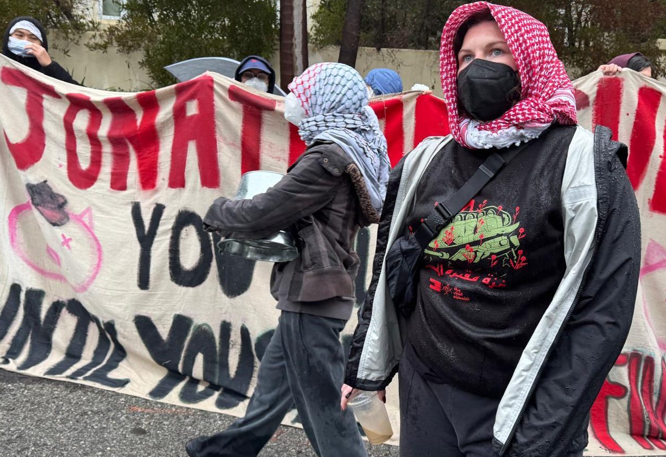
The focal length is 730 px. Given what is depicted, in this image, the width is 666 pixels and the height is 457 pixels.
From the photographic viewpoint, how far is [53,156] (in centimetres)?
444

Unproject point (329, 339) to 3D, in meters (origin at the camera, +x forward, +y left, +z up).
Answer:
(2.65, 0.01, -0.41)

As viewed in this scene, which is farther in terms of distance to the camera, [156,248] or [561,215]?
[156,248]

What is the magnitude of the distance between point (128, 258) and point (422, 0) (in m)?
9.59

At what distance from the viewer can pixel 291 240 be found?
2625 millimetres

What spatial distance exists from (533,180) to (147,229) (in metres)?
3.08

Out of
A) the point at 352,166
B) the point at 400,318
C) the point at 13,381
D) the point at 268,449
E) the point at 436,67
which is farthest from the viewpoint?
the point at 436,67

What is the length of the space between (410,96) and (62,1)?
940 centimetres

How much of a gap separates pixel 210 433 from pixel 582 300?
101 inches

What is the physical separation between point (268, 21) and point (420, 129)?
25.8ft

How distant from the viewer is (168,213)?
4.24 m

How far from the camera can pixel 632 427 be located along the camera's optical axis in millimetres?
3773

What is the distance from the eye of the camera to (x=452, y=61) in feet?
6.36

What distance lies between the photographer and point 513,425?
155cm

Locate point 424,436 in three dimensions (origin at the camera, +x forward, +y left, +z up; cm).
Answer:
(184, -24, -54)

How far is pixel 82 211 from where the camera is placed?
14.4ft

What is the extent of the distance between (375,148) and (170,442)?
180cm

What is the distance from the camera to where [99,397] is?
13.0 ft

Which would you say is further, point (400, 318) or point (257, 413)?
point (257, 413)

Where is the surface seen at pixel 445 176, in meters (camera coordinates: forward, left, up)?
(1.81, -0.28, 0.13)

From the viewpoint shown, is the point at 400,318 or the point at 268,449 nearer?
the point at 400,318

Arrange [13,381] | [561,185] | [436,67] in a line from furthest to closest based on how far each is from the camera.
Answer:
[436,67], [13,381], [561,185]

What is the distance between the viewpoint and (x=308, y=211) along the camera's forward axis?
99.4 inches
